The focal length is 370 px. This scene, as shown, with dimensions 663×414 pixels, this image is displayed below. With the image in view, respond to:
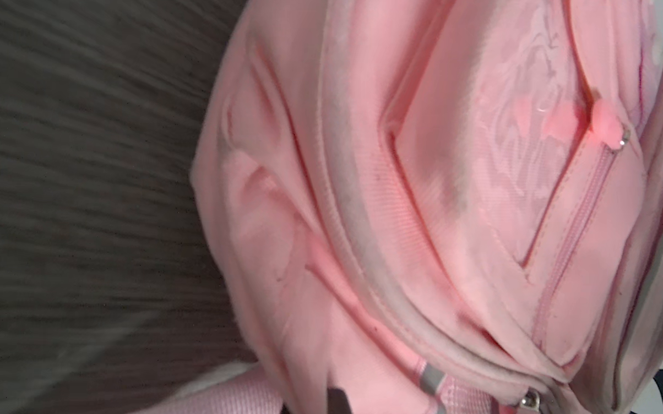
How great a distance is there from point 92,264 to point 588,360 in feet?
0.750

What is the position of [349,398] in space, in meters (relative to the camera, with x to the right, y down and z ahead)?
(0.004, 0.047, 0.097)

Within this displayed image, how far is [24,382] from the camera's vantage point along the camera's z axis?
8.0 centimetres

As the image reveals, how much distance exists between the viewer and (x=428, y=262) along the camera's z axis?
0.109 metres

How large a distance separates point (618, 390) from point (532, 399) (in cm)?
6.5

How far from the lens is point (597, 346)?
202 millimetres

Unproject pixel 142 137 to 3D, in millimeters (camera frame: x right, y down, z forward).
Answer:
(-47, -16, 89)

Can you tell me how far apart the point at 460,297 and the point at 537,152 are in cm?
6.8

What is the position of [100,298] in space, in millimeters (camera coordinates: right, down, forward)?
(-58, 21, 88)

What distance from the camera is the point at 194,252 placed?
0.340 ft

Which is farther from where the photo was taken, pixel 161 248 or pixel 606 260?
pixel 606 260

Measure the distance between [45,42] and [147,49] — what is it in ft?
0.068

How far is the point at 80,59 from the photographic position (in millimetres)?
77

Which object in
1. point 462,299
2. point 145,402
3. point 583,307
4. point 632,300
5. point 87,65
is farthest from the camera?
point 632,300

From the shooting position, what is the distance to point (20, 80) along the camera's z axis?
71 mm

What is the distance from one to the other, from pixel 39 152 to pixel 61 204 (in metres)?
0.011

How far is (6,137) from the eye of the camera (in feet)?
0.232

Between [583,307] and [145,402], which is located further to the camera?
[583,307]

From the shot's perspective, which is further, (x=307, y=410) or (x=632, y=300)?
(x=632, y=300)

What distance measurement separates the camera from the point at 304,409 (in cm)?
8.3

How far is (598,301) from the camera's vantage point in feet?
0.655

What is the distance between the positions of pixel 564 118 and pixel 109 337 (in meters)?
0.186

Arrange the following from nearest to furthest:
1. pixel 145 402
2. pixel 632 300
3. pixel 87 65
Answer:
pixel 87 65 < pixel 145 402 < pixel 632 300
